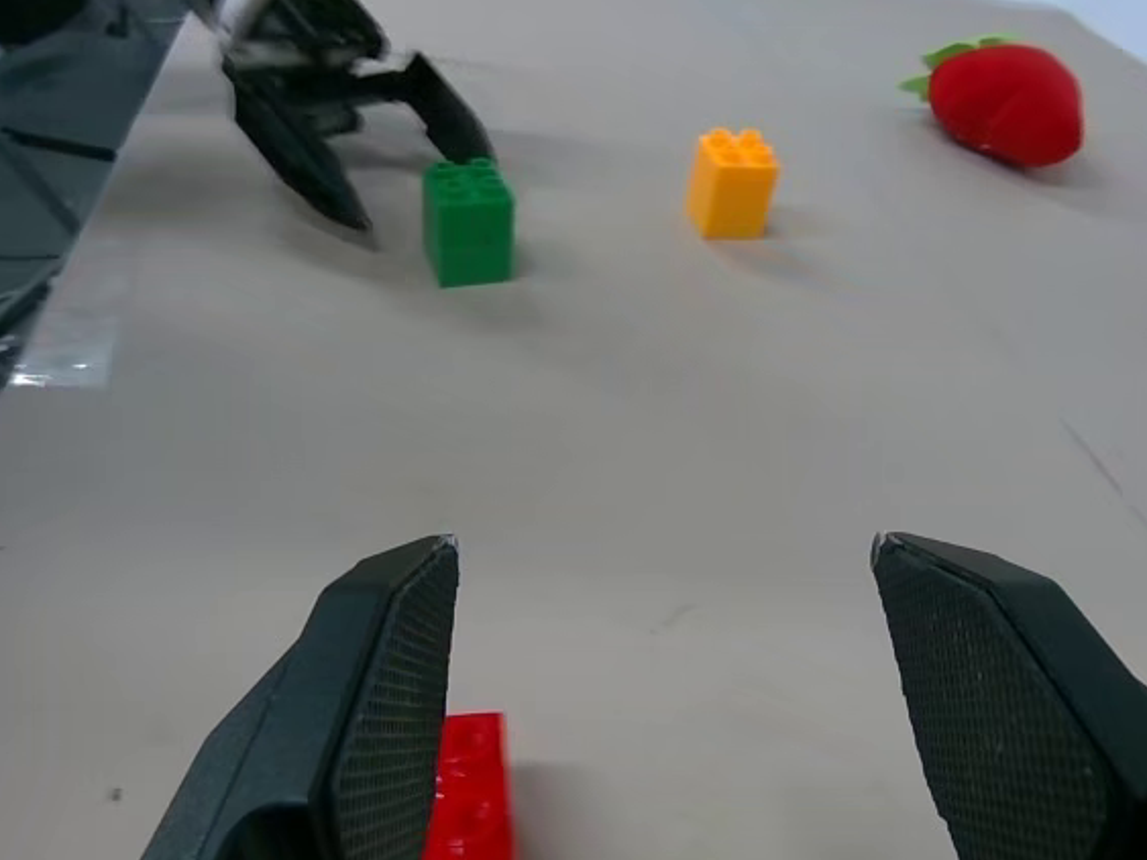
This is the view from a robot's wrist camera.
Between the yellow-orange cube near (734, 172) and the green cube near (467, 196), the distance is 0.131 metres.
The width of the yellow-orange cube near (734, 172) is 0.040 metres.
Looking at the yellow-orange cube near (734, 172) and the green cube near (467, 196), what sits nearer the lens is the green cube.
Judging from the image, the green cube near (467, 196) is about 0.050 metres long.
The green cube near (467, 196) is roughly 0.035 metres across.
